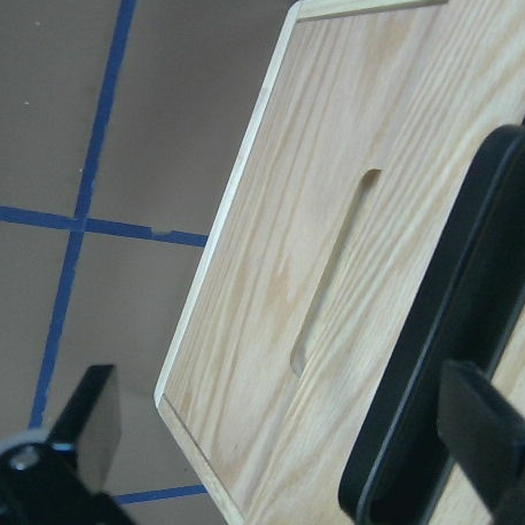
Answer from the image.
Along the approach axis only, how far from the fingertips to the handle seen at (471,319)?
About 46 millimeters, forward only.

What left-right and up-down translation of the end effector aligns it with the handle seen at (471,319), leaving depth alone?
Go 75 millimeters right and 3 millimeters up.

